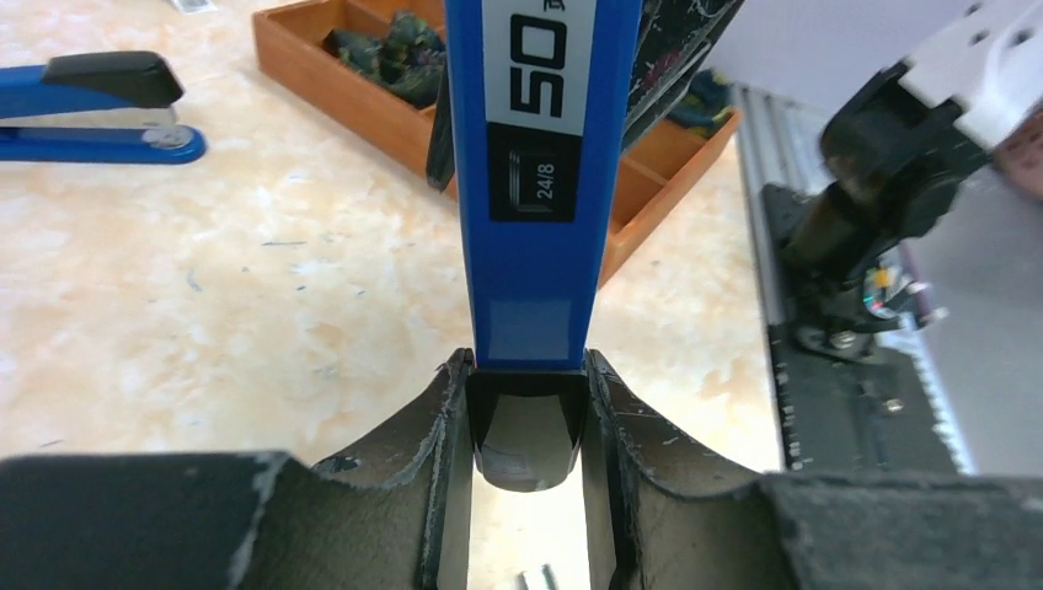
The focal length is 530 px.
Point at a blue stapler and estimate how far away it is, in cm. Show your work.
Pixel: (85, 103)
Endpoints: (103, 53), (103, 162)
Size in pixels = 162 - 53 = 109 px
True size ≈ 6.8 cm
Depth = focal length × true size / size in pixels = 530 × 6.8 / 109 = 33.1 cm
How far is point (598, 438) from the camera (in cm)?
9.4
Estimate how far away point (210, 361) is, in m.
0.273
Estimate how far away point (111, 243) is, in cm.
30.5
